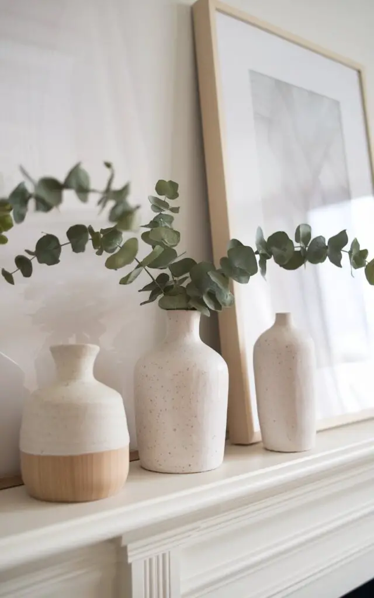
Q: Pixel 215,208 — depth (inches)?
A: 48.5 inches
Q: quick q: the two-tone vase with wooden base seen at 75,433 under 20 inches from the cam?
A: No
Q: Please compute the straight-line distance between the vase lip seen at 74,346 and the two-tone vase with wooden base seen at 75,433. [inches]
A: 4.0 inches
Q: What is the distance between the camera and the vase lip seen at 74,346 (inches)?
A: 37.4 inches
